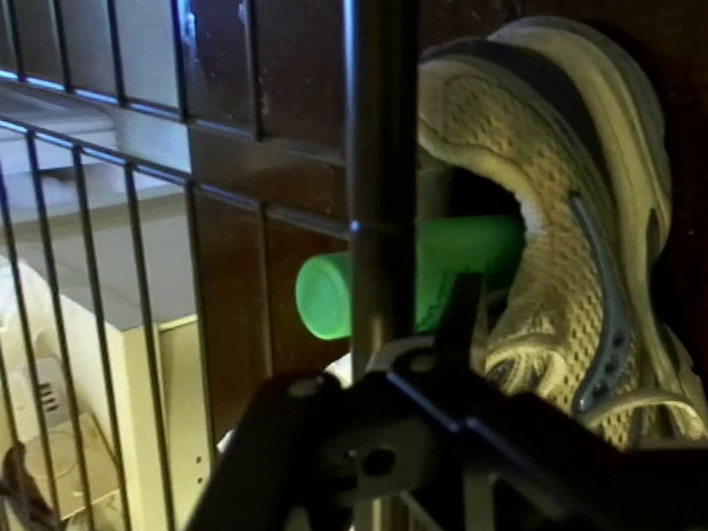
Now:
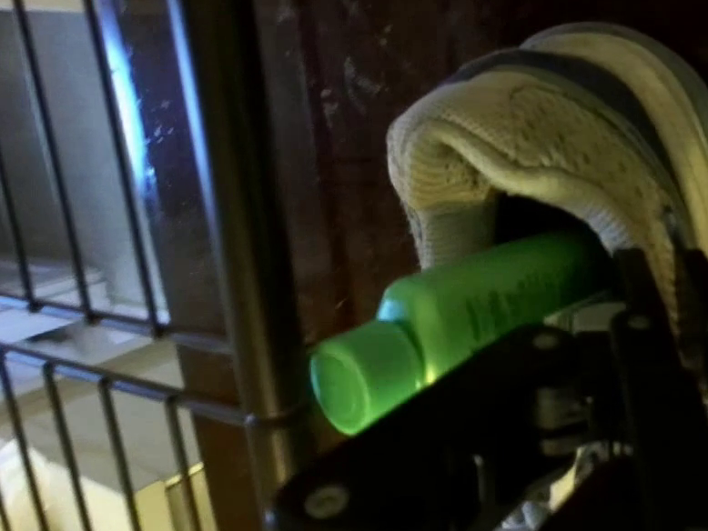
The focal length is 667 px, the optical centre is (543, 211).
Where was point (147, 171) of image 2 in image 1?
[188, 16]
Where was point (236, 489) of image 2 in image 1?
[223, 341]
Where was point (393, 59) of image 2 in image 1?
out of view
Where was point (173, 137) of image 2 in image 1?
out of view
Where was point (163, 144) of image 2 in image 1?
out of view
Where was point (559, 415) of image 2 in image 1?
on the gripper
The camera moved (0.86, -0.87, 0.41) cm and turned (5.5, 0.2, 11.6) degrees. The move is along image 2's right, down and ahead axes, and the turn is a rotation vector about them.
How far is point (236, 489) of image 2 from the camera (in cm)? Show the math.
In image 1: (223, 341)
Lens distortion: small
Corrected for the turn = (223, 341) rotated by (-5.5, -0.2, -11.6) degrees = (251, 473)
Shift in y = 473 - 489 = -16 px
Pixels from centre = 473 - 211 = 262 px
Depth = (focal length * move down - pixels from centre * move ahead) / shift = (667 * (-0.87) - 262 * 0.41) / (-16) = (-580.29 - 107.42) / (-16) = -687.71 / (-16) = 43.0 cm
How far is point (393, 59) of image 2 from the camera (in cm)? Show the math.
In image 1: out of view, so can't triangulate
Estimated depth ≈ 30.0 cm
